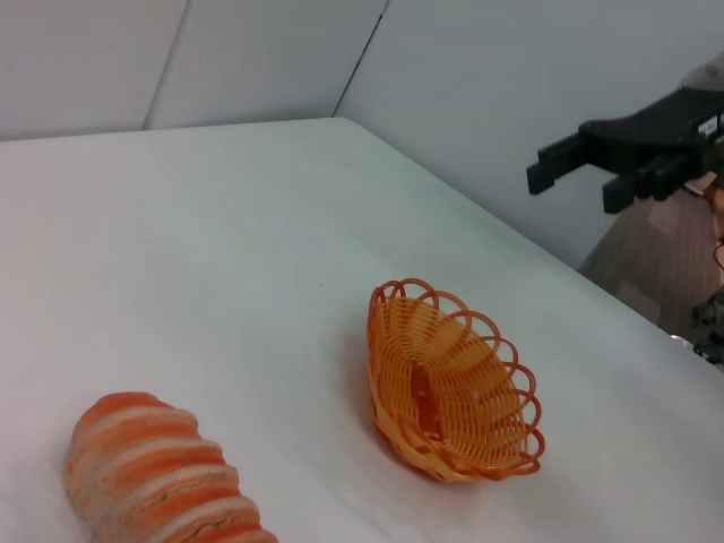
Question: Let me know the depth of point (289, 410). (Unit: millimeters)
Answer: 399 mm

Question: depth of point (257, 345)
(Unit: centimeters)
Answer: 43.5 cm

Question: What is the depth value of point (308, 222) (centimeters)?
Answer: 61.6 cm

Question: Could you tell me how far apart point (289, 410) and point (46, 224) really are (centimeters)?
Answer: 19.4 cm

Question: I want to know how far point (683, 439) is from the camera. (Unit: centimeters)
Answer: 60.6 cm

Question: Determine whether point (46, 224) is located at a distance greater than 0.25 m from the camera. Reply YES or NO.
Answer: YES

